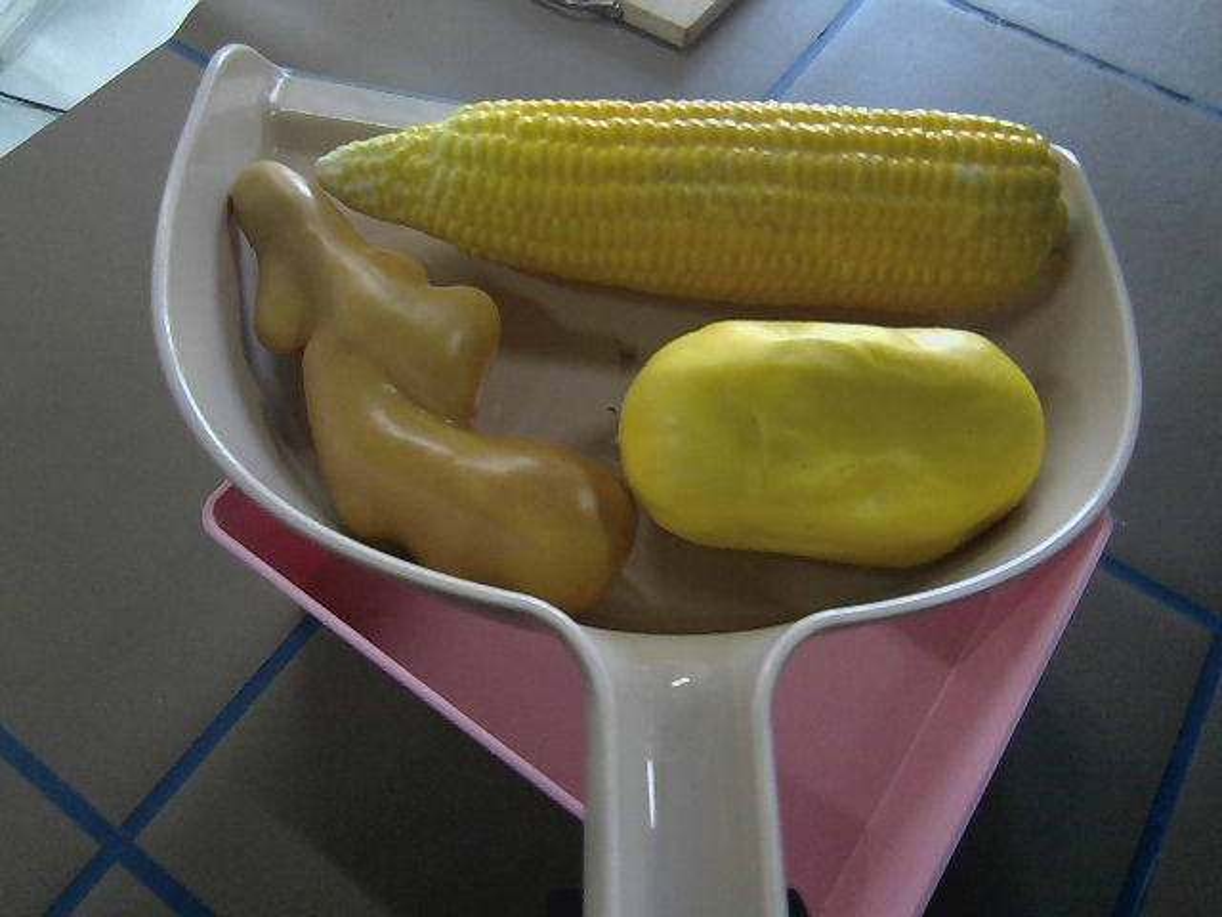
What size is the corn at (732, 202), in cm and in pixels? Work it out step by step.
Real size ≈ 18.0 cm
Opposite edges: (324, 188), (1066, 214)
Size in the image = √((1066 - 324)² + (214 - 188)²) = 742 px
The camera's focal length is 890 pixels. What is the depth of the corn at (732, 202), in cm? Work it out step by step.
Depth = focal length × real size / size in the image = 890 × 18.0 / 742 = 21.6 cm
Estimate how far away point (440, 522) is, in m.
0.182
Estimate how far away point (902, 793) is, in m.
0.413
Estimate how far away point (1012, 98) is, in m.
0.652
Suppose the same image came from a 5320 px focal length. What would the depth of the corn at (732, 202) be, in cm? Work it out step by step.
Depth = focal length × real size / size in the image = 5320 × 18.0 / 742 = 129.1 cm
